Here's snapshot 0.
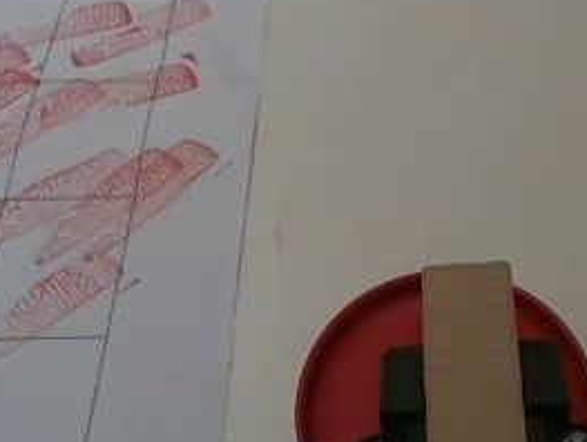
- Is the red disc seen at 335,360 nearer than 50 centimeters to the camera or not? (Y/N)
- Y.
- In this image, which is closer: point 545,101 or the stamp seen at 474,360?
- The stamp seen at 474,360.
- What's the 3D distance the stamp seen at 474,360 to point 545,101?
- Roughly 10.5 centimeters.
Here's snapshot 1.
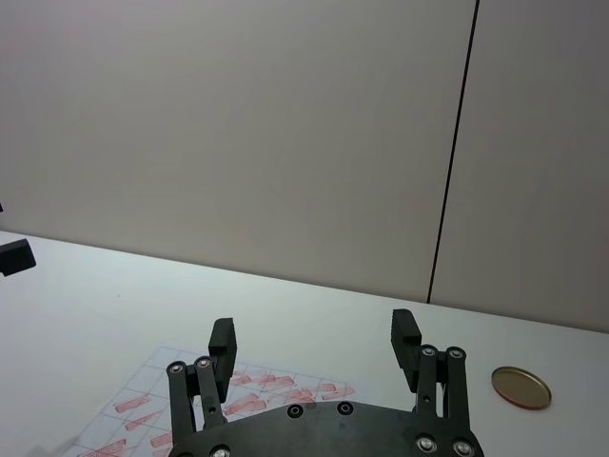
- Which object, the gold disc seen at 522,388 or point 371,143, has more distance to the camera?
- Point 371,143.
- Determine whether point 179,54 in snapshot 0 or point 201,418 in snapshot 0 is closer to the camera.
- Point 201,418 in snapshot 0.
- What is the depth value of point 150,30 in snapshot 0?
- Roughly 27.1 centimeters.
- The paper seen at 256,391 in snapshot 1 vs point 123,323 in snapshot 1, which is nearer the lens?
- The paper seen at 256,391 in snapshot 1.
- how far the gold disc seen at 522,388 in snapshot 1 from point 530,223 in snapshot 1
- Roughly 22.5 centimeters.
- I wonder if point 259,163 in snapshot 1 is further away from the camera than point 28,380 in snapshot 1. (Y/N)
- Y.
